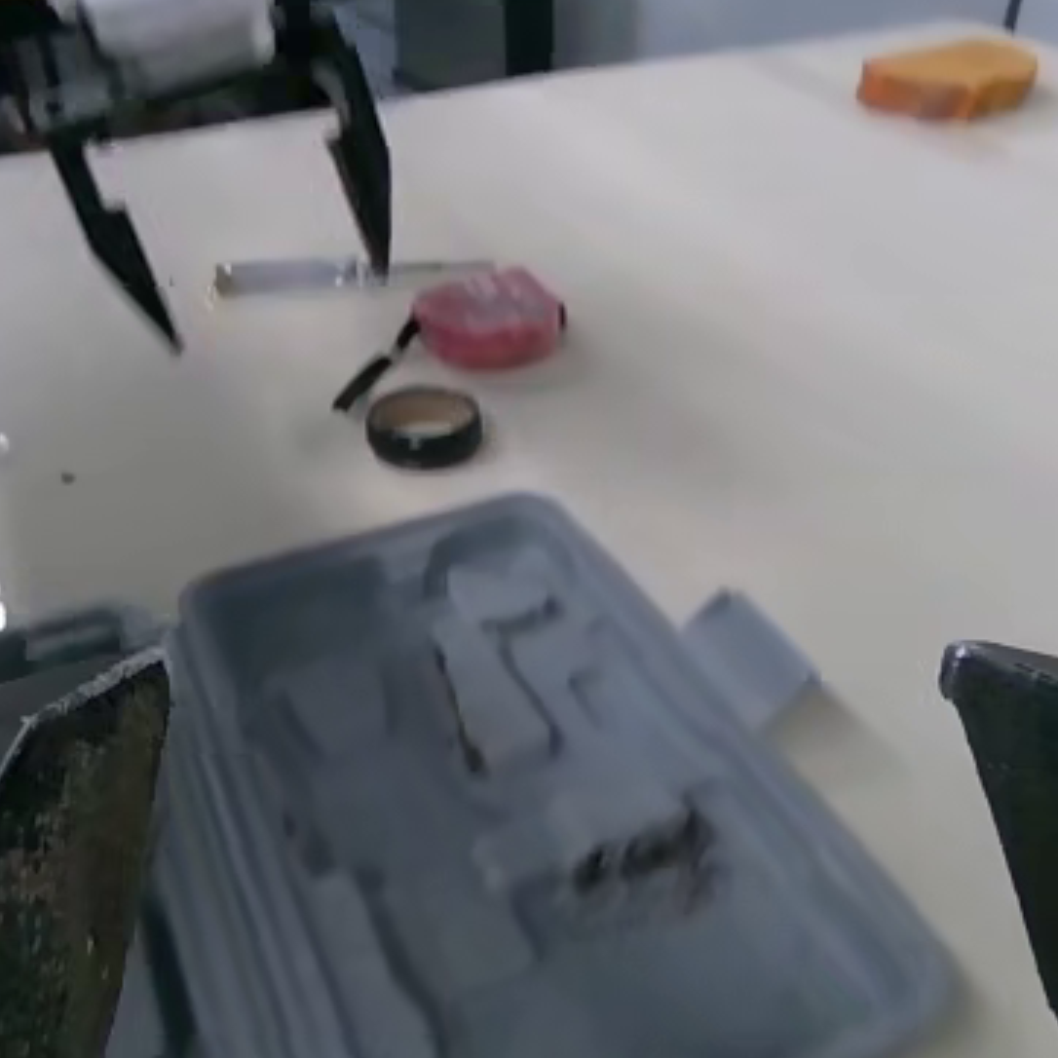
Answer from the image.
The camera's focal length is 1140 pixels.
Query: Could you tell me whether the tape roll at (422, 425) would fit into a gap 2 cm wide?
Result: Nope.
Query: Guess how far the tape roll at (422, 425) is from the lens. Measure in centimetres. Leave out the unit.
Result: 41.9
